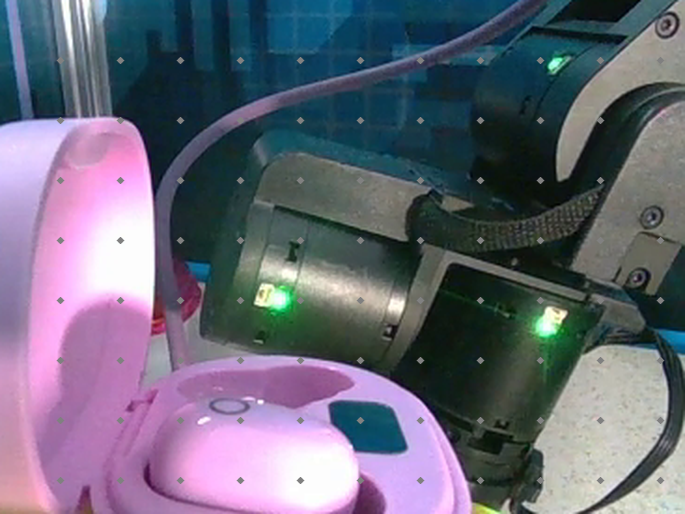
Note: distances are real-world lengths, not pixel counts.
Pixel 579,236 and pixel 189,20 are 64.6 centimeters apart.
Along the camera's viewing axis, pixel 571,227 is 20.0 centimeters out.
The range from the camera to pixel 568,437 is 52.0 centimeters.
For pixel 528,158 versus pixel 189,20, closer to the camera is pixel 528,158.
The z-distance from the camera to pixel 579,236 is 20.0 centimeters.
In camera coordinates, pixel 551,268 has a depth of 21.8 centimeters.
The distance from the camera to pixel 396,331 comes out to 21.1 centimeters.
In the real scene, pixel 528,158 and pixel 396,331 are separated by 6.3 centimeters, point to point.
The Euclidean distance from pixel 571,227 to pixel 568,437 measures 36.0 centimeters.
